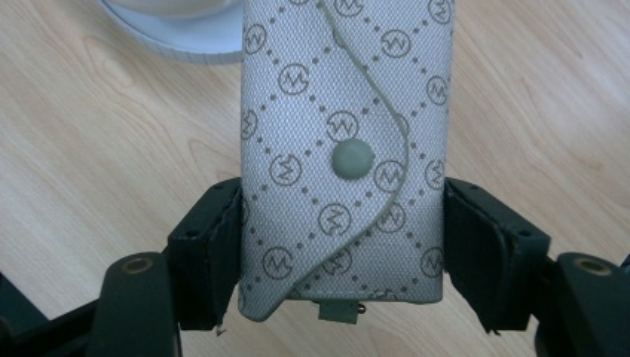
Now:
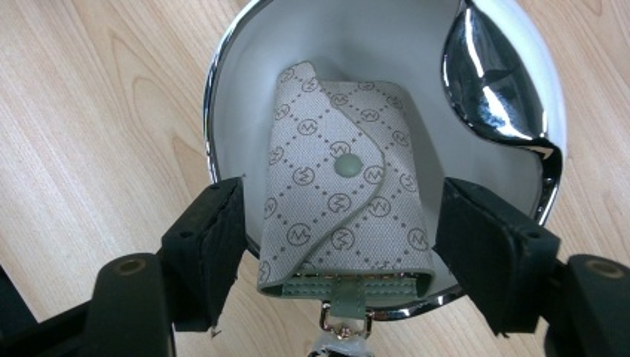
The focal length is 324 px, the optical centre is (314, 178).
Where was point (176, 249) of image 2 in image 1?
on the gripper
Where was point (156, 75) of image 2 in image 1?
out of view
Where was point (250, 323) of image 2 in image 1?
[130, 132]
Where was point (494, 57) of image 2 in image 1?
out of view
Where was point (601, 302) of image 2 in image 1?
on the gripper
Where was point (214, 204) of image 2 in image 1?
on the gripper
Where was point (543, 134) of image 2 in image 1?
out of view
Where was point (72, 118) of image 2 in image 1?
out of view
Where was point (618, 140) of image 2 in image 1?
out of view
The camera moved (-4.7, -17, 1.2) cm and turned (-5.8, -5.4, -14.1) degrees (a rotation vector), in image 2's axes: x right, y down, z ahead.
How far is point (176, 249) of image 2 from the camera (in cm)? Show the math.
Same point in image 1: it moves with the camera, so can't triangulate
Depth by eye ≈ 6.5 cm
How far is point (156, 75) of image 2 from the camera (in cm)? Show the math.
Same point in image 1: out of view, so can't triangulate
Depth by eye ≈ 19.7 cm
